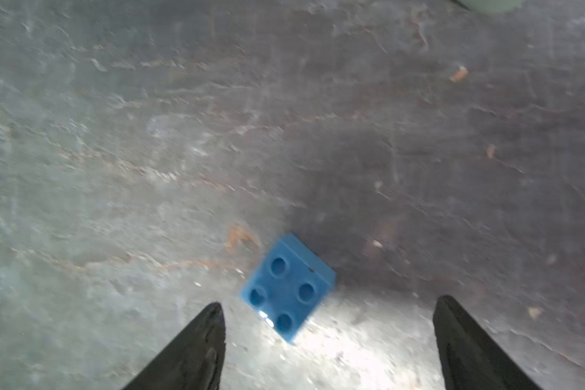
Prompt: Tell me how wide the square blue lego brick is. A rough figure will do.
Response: Maybe 32 millimetres.

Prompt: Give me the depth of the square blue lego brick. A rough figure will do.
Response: It's 121 millimetres away.

